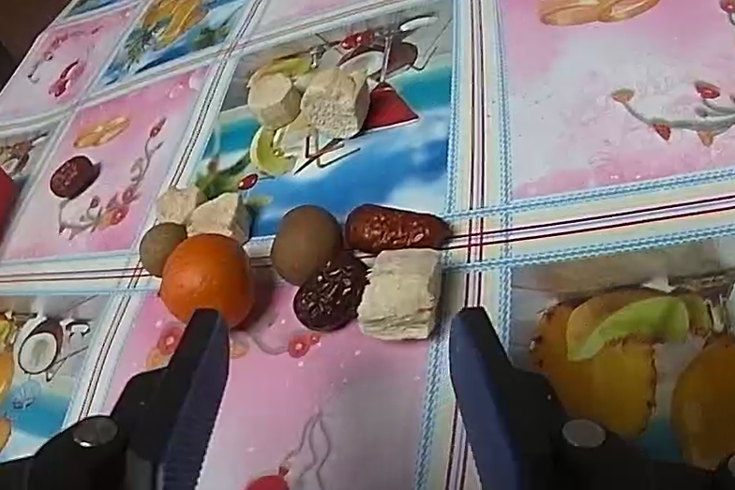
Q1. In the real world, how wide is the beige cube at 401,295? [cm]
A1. About 2.0 cm

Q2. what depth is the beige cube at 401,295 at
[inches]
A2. About 5.9 in

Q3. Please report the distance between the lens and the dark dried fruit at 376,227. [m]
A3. About 0.178 m

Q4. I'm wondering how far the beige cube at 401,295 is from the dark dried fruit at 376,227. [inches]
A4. About 1.3 in

